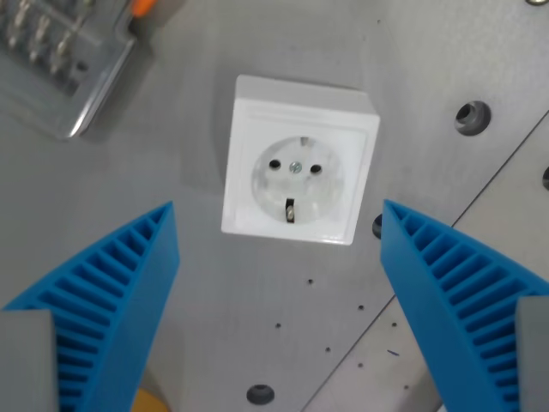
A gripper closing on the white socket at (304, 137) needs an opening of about 6.0 cm.
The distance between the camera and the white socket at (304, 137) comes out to 22.4 cm.
